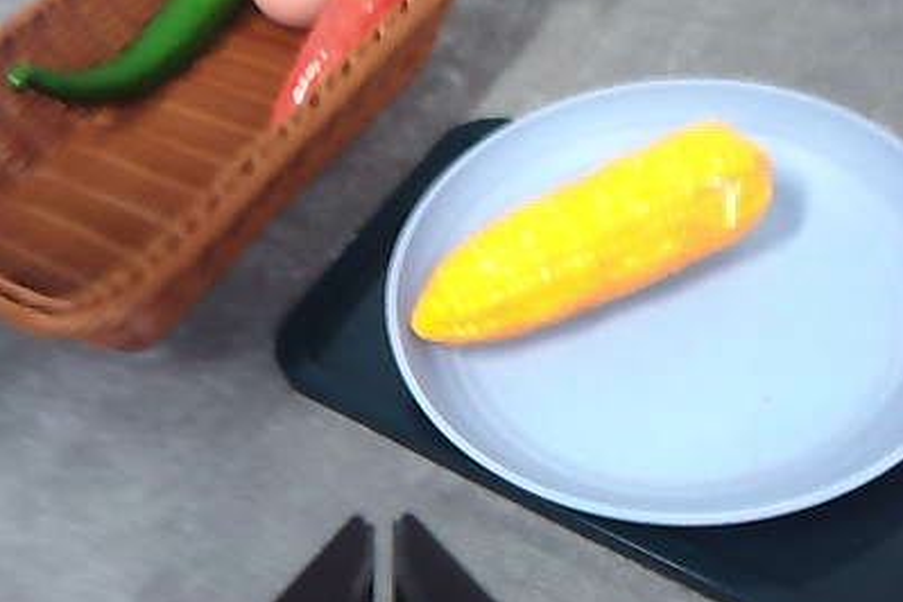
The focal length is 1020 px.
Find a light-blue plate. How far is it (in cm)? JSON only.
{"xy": [813, 347], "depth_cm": 35.0}
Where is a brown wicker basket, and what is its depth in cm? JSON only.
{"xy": [125, 134], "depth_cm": 50.9}
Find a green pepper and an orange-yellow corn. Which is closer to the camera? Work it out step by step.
Green pepper: pixel (152, 37), depth ~ 51.4 cm
Orange-yellow corn: pixel (594, 236), depth ~ 35.1 cm
Comparison: 35.1 < 51.4
Closer: orange-yellow corn
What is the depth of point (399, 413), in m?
0.37
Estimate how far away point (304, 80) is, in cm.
45.1
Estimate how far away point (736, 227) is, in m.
0.36
